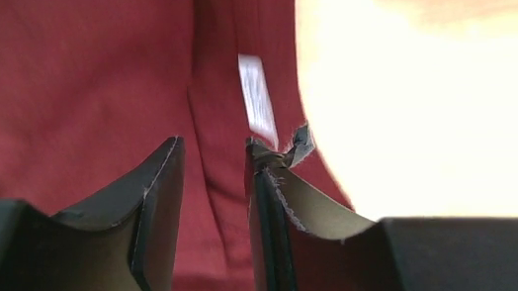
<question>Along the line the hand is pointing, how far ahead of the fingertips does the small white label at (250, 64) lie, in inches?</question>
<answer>approx. 1.6 in</answer>
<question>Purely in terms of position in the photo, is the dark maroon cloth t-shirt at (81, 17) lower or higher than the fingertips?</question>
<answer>higher</answer>
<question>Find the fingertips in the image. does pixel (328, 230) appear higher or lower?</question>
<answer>lower</answer>
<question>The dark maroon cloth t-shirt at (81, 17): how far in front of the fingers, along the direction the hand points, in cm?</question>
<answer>approx. 5.5 cm</answer>
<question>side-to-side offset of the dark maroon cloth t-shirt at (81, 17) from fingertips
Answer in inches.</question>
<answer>left 2.3 in</answer>
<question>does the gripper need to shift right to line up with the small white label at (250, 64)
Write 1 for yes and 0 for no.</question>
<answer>1</answer>
